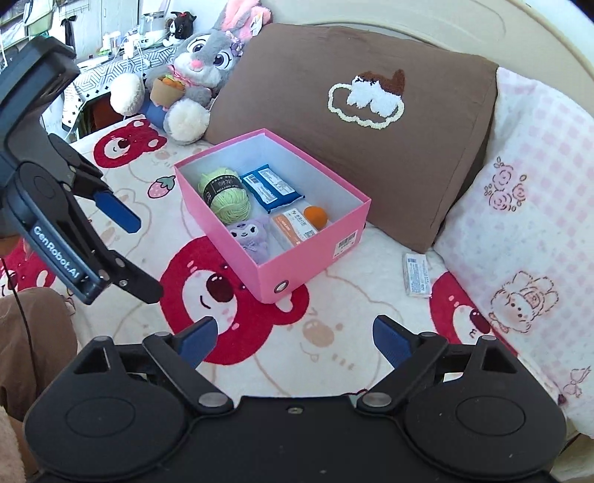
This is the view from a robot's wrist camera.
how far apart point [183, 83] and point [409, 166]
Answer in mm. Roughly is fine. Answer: 583 millimetres.
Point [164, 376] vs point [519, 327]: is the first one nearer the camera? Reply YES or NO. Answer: YES.
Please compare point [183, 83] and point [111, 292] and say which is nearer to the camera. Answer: Point [111, 292].
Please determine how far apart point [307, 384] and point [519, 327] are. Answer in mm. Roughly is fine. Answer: 363 millimetres.
